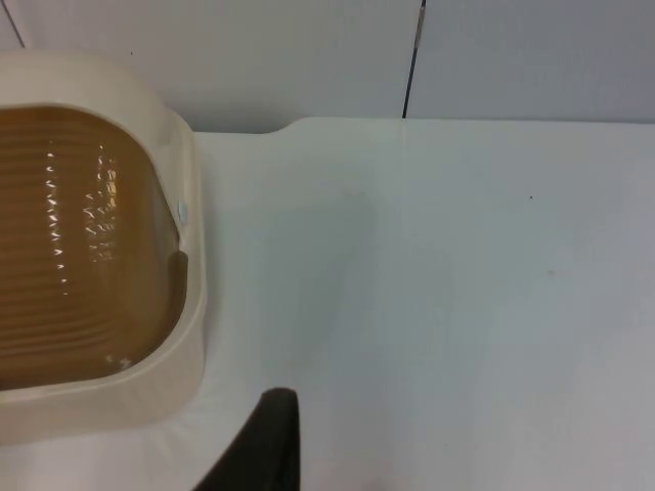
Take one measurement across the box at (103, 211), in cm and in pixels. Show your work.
Actual size ≈ 28.2 cm
Edge pixels: (103, 60), (103, 428)
Apparent size = 428 - 60 = 368 px
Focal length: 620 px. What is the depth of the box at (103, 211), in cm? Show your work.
Depth = focal length × actual size / apparent size = 620 × 28.2 / 368 = 47.5 cm
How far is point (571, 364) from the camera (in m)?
0.553
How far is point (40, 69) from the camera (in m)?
0.400
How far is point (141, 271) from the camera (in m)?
0.419
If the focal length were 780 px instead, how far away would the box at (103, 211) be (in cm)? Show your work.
Depth = focal length × actual size / apparent size = 780 × 28.2 / 368 = 59.8 cm
